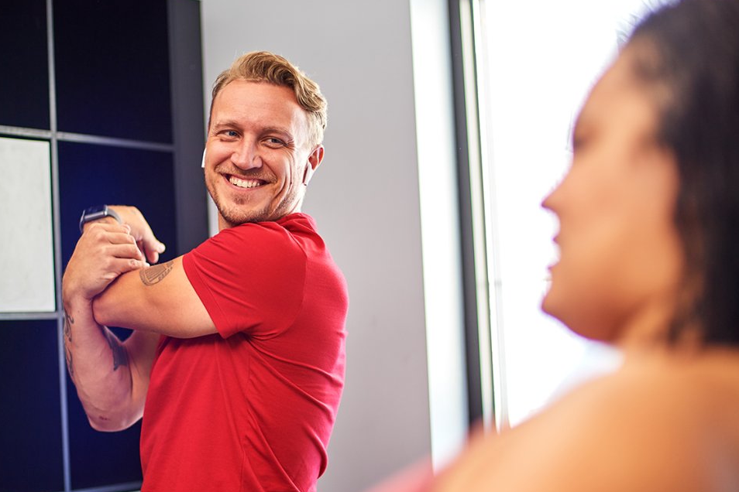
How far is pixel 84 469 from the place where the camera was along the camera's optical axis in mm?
2653

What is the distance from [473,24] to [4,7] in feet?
4.64

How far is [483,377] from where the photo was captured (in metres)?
2.59

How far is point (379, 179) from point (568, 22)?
719mm

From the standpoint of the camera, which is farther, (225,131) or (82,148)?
(82,148)

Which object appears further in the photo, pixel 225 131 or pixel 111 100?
pixel 111 100

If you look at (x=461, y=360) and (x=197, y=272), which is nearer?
(x=197, y=272)

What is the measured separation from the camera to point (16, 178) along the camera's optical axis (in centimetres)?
240

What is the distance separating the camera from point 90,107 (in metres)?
2.70

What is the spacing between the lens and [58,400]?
251 cm

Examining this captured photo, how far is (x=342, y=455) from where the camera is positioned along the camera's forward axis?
261 cm

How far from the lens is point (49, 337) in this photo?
97.9 inches

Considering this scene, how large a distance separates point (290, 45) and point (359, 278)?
83 centimetres

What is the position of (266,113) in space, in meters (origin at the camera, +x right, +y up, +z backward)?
(-0.19, 0.24, -1.54)

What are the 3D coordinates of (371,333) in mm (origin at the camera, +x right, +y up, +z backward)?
(6, -266, -2549)

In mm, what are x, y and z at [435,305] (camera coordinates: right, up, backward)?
(196, -176, -2493)

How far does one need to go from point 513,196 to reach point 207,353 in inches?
55.1

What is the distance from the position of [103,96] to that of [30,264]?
0.63 meters

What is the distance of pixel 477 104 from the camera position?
267 centimetres

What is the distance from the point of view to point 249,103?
1.54 meters

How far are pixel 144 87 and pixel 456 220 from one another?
3.65ft
